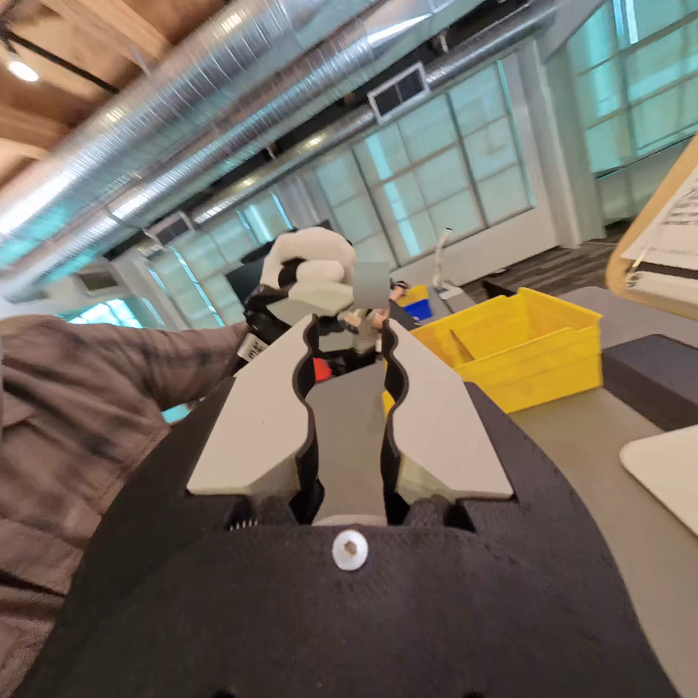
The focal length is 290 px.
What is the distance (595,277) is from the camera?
127.19 inches

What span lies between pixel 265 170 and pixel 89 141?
220.1 centimetres

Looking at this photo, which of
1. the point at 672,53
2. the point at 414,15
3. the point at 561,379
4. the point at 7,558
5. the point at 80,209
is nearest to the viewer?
the point at 7,558

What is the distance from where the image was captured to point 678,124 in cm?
407.1

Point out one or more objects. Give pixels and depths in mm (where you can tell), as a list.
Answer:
- grey table (567, 472)
- black block (657, 369): 370 mm
- yellow divided bin (528, 362): 374 mm

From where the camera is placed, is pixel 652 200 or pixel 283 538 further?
pixel 652 200

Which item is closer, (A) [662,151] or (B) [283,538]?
(B) [283,538]

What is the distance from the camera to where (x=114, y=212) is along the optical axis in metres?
3.230

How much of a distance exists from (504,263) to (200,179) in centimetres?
459.5

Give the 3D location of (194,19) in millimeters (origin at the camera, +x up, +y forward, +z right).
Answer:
(2553, 2272, -1197)

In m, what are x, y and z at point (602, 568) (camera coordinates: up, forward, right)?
(-0.038, 0.051, 0.044)

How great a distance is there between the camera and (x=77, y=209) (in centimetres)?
283.8

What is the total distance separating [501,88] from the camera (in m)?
4.153

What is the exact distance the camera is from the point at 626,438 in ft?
1.010

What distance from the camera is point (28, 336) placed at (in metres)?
0.328

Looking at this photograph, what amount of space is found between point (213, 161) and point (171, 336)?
3392 mm

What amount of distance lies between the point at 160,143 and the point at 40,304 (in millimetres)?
3120

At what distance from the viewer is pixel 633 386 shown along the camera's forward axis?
36.3 cm
